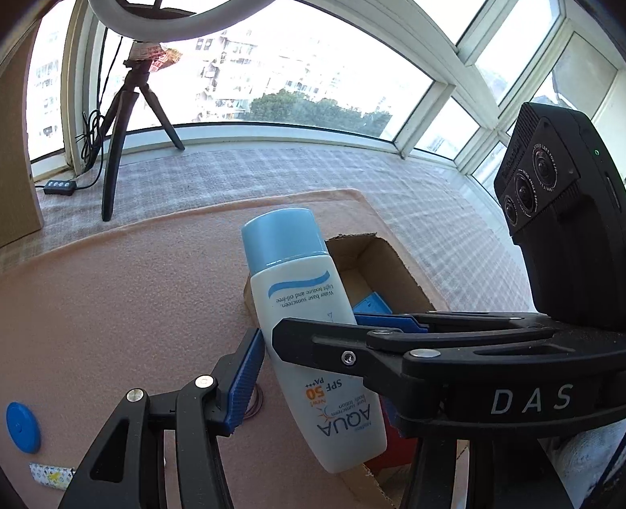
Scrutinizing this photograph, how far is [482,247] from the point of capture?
2.203 ft

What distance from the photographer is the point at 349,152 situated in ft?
2.155

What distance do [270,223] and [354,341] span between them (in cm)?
7.0

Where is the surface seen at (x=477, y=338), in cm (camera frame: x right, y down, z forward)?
(5.3, 2.6, 6.4)

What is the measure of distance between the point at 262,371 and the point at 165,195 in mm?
280

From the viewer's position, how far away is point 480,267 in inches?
22.51

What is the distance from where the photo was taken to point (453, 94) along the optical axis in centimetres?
70.8

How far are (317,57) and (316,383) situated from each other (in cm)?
60.3

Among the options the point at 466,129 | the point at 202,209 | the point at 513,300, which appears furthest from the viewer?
the point at 466,129

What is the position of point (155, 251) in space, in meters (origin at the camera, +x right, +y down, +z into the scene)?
(-0.188, -0.005, 0.253)

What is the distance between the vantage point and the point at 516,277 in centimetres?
69.2

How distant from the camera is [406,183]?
68.5 centimetres

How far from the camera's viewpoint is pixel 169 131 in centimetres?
33.2

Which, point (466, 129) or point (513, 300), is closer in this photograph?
point (513, 300)

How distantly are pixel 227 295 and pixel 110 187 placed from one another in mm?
220

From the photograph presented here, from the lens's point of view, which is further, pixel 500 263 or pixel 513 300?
pixel 500 263

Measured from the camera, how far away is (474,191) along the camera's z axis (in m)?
1.155

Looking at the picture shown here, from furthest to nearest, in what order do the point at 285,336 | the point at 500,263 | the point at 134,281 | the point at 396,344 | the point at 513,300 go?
the point at 500,263 → the point at 513,300 → the point at 134,281 → the point at 285,336 → the point at 396,344

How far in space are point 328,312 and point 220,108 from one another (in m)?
0.502

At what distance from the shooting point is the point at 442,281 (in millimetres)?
446

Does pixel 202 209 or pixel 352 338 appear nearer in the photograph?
pixel 352 338

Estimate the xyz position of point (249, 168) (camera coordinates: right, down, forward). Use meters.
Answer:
(-0.117, -0.159, 0.429)

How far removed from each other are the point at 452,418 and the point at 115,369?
25.7cm
